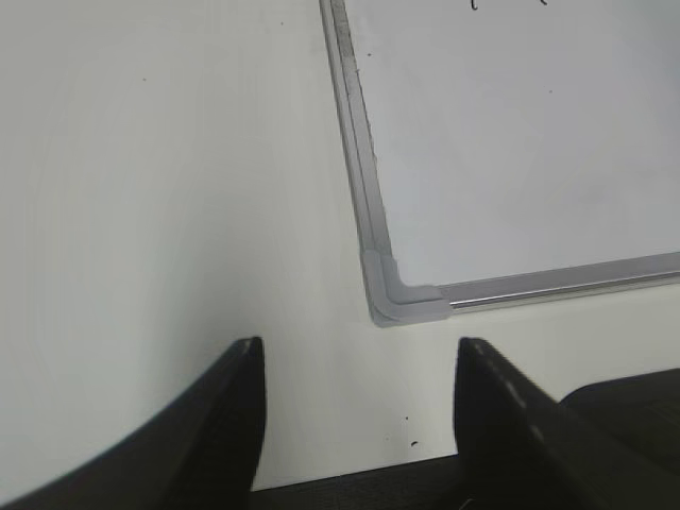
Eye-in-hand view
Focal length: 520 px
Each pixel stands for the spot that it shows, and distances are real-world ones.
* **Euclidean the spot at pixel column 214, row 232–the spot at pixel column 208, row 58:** 148 millimeters
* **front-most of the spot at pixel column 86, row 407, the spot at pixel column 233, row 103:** The spot at pixel column 86, row 407
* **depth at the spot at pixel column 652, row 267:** 329 millimeters
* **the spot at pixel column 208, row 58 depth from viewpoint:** 410 millimeters
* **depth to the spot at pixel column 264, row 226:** 355 millimeters
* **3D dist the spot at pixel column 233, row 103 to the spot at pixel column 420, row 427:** 262 millimeters
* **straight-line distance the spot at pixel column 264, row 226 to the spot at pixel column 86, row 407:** 153 millimeters
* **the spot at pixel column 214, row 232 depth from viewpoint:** 355 millimeters
